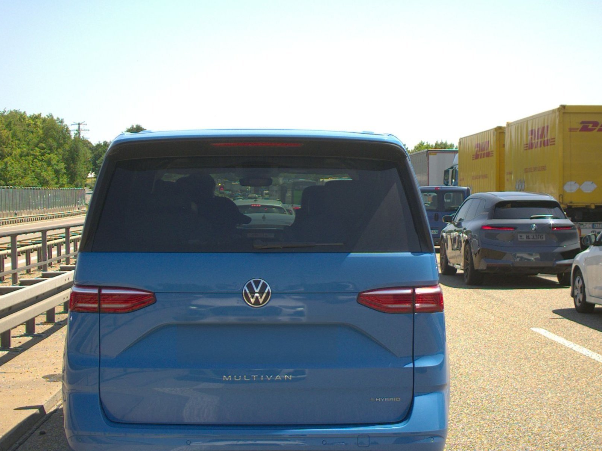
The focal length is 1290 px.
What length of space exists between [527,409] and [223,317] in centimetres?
444

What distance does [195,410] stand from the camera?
19.1 feet

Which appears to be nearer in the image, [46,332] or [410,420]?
[410,420]

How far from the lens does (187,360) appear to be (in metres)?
5.86

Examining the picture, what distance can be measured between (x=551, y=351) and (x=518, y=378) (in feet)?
7.28

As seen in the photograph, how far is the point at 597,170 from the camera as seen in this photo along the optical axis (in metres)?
34.5

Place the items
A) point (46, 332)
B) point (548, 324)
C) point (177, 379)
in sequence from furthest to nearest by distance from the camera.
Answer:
point (548, 324) > point (46, 332) > point (177, 379)

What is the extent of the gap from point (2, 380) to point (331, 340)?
519 cm

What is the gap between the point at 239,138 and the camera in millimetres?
6154

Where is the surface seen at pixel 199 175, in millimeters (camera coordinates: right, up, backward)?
(-467, 229, -5934)

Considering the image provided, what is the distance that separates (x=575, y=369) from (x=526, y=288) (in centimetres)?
1062

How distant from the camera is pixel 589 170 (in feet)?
113

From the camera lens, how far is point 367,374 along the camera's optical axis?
5844mm

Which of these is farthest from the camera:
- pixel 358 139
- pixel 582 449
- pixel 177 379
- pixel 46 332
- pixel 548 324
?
pixel 548 324

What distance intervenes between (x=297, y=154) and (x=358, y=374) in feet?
3.38

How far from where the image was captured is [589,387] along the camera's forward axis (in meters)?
10.8

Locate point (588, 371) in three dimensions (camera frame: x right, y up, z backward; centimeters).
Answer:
(262, -132, -1180)

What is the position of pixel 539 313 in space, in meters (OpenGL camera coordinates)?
(3.28, -1.20, -17.77)

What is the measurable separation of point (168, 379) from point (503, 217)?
17.5 m

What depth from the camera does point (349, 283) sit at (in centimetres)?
583

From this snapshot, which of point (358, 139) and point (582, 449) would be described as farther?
point (582, 449)

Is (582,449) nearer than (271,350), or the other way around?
(271,350)

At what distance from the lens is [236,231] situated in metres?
5.92
